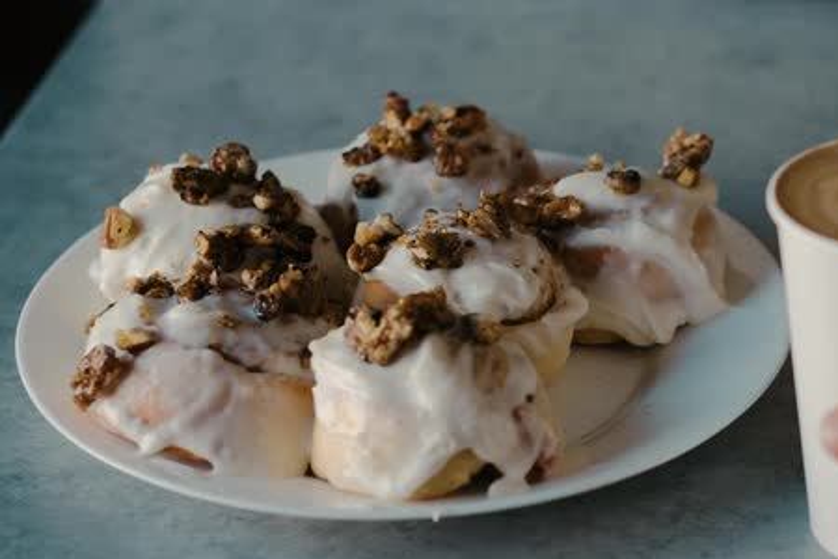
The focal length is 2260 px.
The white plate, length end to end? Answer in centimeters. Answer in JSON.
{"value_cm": 26.4}
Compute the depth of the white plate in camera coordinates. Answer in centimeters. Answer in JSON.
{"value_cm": 81.8}
